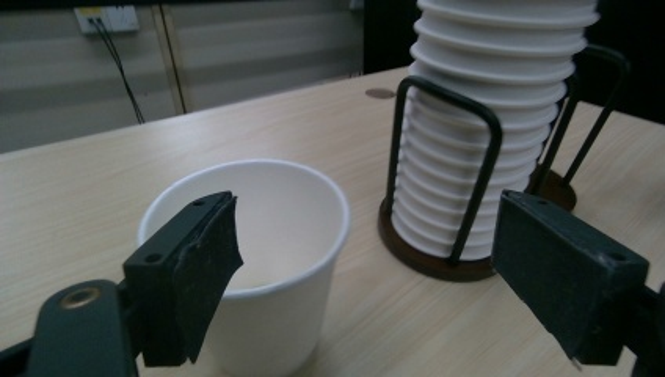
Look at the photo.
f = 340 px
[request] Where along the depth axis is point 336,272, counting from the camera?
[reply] Point 336,272 sits about 24.1 centimetres away.
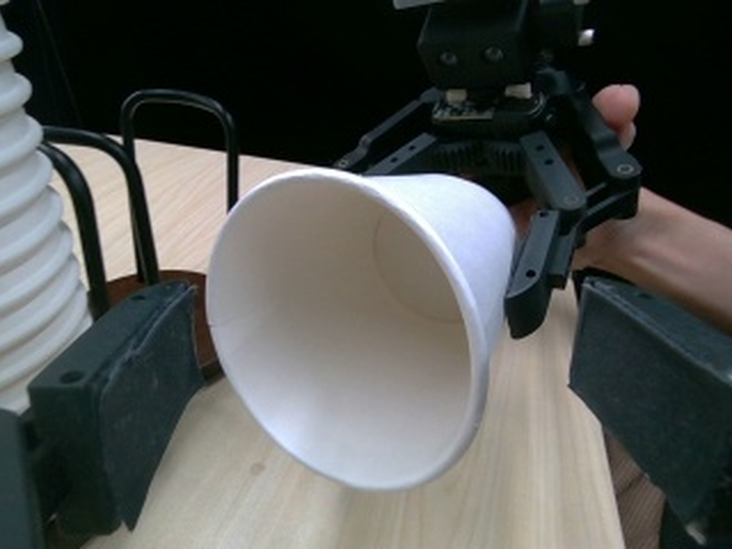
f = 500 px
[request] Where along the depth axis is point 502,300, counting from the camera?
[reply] Point 502,300 sits about 14.7 centimetres away.
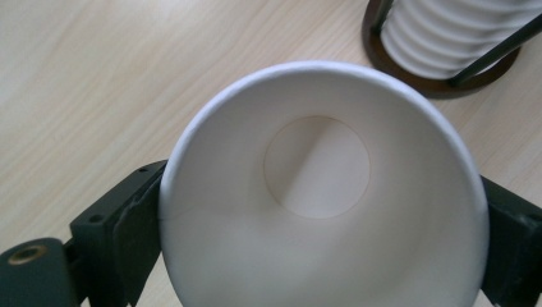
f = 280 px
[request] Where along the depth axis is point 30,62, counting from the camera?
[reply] Point 30,62 sits about 23.2 centimetres away.
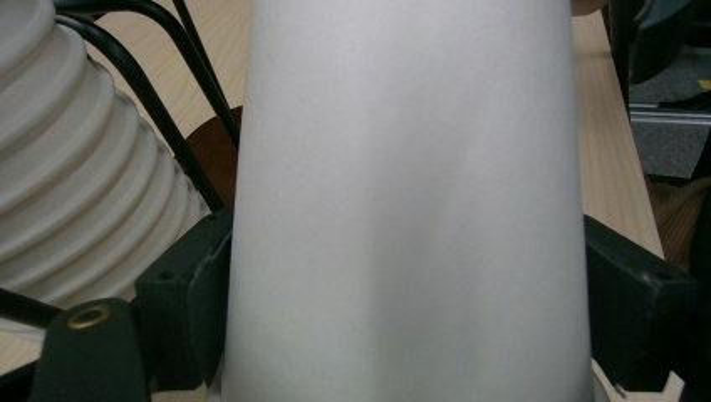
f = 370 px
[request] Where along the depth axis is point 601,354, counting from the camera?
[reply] Point 601,354 sits about 6.3 centimetres away.
